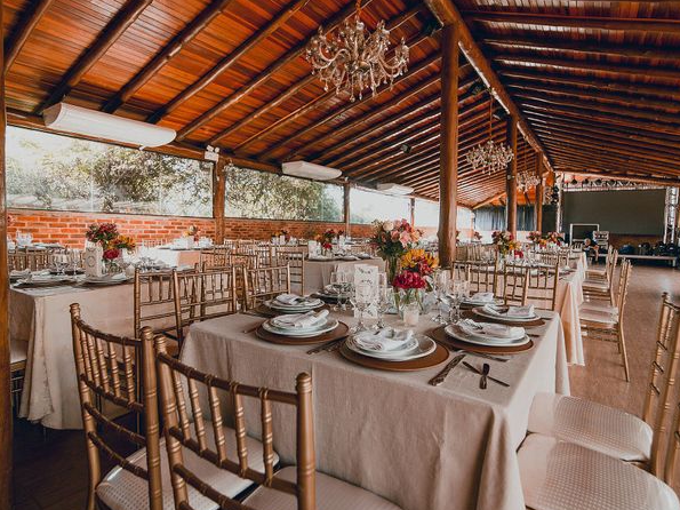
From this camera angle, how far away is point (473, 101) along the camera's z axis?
8.27 m

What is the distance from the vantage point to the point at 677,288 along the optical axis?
344 inches

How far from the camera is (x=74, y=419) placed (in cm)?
237

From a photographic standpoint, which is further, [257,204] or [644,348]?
[257,204]

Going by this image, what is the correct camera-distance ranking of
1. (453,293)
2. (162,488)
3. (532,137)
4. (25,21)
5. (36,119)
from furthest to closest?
(532,137) > (36,119) > (25,21) > (453,293) > (162,488)

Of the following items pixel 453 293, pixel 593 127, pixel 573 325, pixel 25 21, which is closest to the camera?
pixel 453 293

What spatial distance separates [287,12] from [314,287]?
343cm

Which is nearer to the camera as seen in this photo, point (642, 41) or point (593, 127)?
point (642, 41)

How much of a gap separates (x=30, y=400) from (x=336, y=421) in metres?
2.07

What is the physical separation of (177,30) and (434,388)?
5.24m

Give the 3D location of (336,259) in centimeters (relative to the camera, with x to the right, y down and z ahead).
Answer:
(-4, 5, 515)

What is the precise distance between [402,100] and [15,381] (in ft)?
23.1

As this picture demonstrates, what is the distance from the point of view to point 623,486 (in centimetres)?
117

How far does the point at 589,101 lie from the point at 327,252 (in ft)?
18.0

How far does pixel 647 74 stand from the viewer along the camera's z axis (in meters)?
4.62

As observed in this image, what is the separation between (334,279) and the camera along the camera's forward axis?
232cm

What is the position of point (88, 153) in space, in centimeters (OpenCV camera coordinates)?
(-385, -155, 576)

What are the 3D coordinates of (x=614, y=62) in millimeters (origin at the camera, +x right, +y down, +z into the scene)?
(3651, -2565, 4881)

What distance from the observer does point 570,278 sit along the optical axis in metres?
3.65

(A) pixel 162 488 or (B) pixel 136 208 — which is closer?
(A) pixel 162 488

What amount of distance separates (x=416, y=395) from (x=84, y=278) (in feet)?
9.07

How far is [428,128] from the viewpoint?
9396 millimetres

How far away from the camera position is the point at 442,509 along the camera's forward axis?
1042 mm
